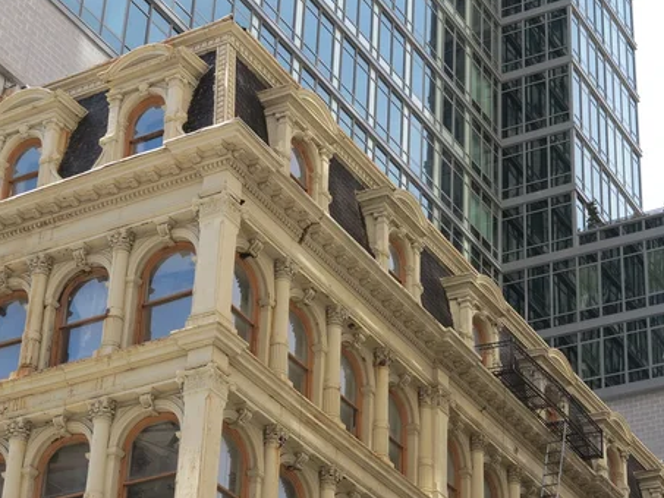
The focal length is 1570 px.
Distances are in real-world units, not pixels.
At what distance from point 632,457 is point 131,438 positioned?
3020cm

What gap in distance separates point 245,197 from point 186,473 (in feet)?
23.4

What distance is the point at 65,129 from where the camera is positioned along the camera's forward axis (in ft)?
132

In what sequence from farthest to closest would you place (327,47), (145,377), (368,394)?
(327,47) → (368,394) → (145,377)

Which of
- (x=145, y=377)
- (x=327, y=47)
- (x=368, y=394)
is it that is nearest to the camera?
(x=145, y=377)

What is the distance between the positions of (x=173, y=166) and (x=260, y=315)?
13.3ft

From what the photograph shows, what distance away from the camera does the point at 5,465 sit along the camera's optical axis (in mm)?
36166

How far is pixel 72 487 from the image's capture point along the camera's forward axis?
115 feet

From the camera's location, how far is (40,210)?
1508 inches

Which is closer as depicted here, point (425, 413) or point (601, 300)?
point (425, 413)

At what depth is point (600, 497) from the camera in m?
53.0

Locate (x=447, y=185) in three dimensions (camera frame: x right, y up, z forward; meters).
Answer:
(5.83, 3.21, 79.19)

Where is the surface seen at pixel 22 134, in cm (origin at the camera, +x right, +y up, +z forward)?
(-799, 297, 4053)

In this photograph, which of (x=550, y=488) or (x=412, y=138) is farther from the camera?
(x=412, y=138)

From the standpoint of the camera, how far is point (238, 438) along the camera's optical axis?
34943mm

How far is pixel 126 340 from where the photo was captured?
35744 mm

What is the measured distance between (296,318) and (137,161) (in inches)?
226

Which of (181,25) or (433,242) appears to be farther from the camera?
(181,25)

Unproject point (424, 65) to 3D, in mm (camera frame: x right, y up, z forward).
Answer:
(4622, 9208, 78787)

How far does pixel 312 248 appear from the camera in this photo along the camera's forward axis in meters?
39.2

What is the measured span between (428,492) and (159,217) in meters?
11.3

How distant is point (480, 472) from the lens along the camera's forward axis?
4583 cm

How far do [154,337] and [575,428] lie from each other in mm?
19027
